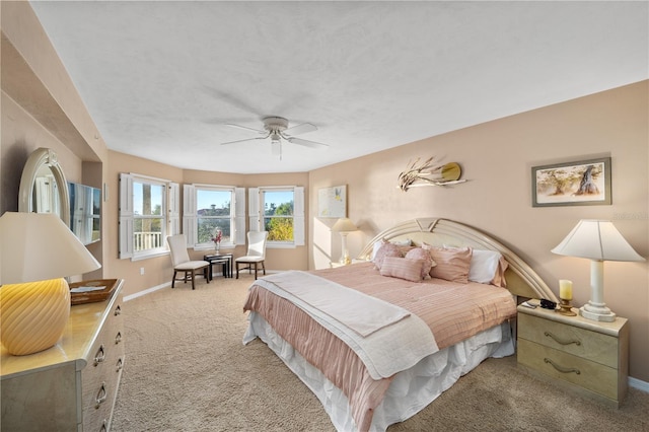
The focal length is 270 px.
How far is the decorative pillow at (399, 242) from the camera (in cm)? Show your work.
Endpoints: (388, 241), (412, 242)
Real span ≈ 34.5 cm
Span in pixels = √((412 − 388)² + (242 − 241)²) = 24 px
Distance from the camera = focal length × real span ÷ span in pixels = 270 × 34.5 ÷ 24 = 388.1 cm
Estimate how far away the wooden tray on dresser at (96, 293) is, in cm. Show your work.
Endpoints: (69, 290), (118, 283)
Real span ≈ 33.3 cm
Span in pixels = √((118 − 69)² + (290 − 283)²) = 49 px
Distance from the camera = focal length × real span ÷ span in pixels = 270 × 33.3 ÷ 49 = 183.5 cm
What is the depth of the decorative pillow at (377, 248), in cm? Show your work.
Endpoints: (382, 239), (371, 260)
Real span ≈ 37.6 cm
Span in pixels = √((382 − 371)² + (260 − 239)²) = 24 px
Distance from the camera = focal length × real span ÷ span in pixels = 270 × 37.6 ÷ 24 = 423.0 cm
